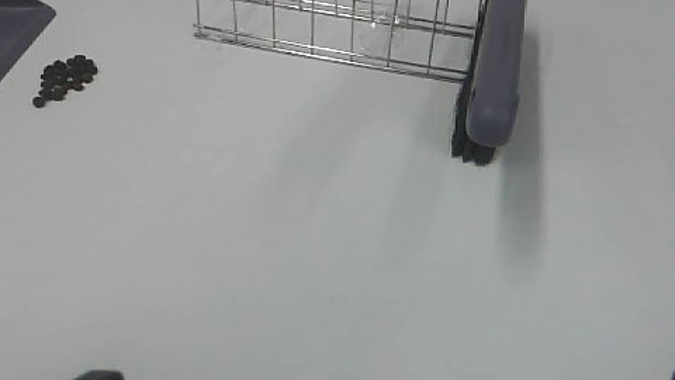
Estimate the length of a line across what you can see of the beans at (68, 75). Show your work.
Physical size ≈ 5.4 cm
Endpoints: (38, 92), (93, 62)
Apparent size = √((93 - 38)² + (92 - 62)²) = 63 px
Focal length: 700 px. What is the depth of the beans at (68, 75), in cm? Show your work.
Distance from the camera = focal length · physical size / apparent size = 700 · 5.4 / 63 = 60.0 cm
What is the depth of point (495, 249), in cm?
49.9
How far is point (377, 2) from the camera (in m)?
0.73
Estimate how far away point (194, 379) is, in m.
0.41
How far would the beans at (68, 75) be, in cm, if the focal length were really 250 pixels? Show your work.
Distance from the camera = focal length · physical size / apparent size = 250 · 5.4 / 63 = 21.4 cm
